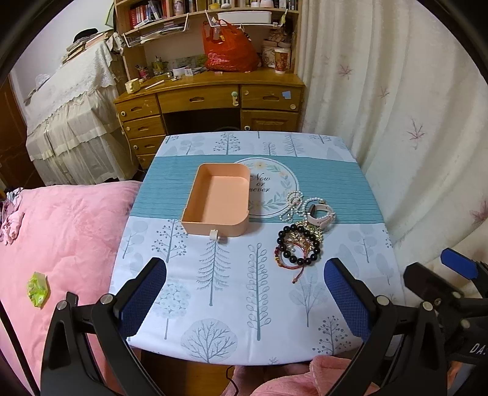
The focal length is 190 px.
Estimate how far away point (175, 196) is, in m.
0.456
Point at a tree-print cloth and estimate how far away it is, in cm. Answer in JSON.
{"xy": [226, 305], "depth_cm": 30.5}
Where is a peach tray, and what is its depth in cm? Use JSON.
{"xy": [217, 202], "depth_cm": 43.9}
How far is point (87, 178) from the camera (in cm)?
124.0
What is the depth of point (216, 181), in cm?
48.0
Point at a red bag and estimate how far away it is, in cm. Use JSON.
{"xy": [229, 52], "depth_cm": 79.1}
